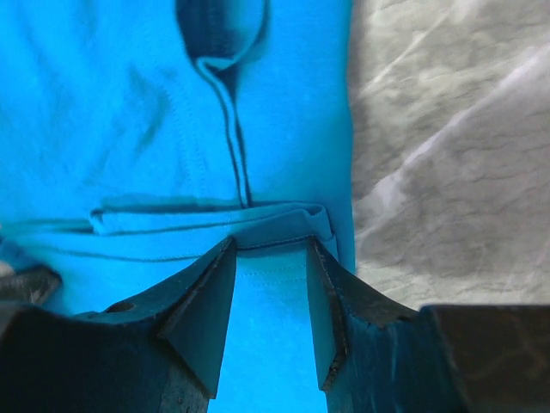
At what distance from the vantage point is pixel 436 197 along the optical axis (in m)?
0.128

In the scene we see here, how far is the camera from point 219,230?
0.161 meters

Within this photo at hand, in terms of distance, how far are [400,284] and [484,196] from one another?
0.051 meters

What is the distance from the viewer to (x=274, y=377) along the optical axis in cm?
19.8

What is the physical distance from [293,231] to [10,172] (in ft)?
0.543

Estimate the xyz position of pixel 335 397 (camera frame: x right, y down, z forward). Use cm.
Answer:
(1.2, 4.2, 7.3)

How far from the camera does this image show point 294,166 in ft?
0.458

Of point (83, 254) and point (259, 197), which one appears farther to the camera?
point (83, 254)

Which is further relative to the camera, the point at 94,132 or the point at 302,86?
the point at 94,132

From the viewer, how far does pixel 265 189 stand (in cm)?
14.7

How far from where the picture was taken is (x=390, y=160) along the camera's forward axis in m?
0.128

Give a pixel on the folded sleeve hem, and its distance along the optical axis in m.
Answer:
[206, 219], 0.162 m

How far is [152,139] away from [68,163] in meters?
0.058

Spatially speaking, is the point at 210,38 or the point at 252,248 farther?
the point at 252,248

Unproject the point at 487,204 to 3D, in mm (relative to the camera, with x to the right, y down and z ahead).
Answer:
(76, 0, 124)

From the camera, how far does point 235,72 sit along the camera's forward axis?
0.130 meters

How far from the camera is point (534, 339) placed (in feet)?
0.103

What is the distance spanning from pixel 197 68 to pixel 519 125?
0.117 m
